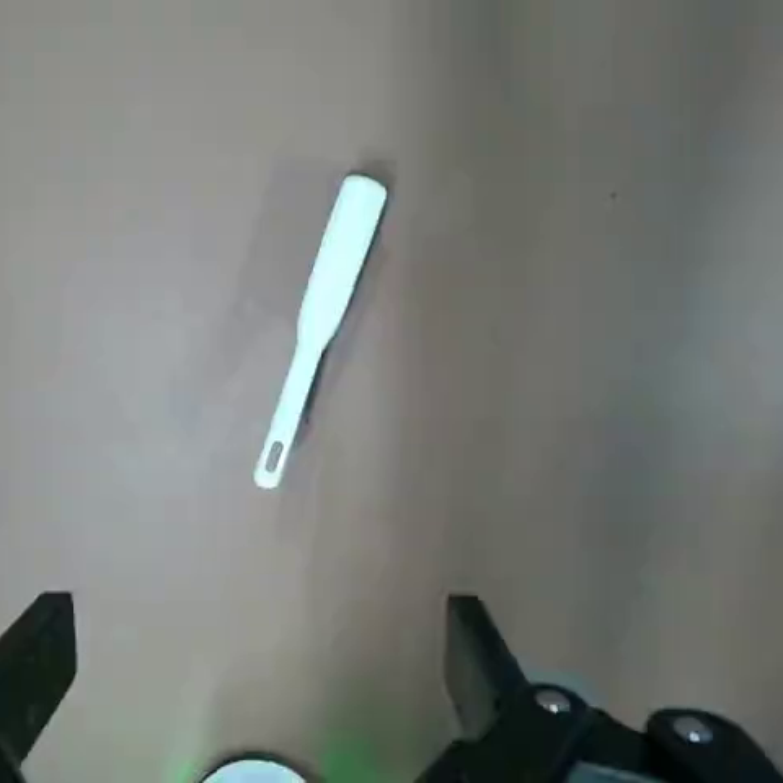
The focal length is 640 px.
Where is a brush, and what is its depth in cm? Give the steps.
Location: (314, 325)
Edge pixels: (258, 487), (370, 177)
Span in pixels = √((370 − 258)² + (487 − 177)²) = 330 px
Physical span ≈ 27.7 cm
Distance = focal length × physical span / span in pixels = 640 × 27.7 / 330 = 53.7 cm
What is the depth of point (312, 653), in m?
0.678
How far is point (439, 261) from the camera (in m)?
0.585
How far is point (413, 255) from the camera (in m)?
0.584
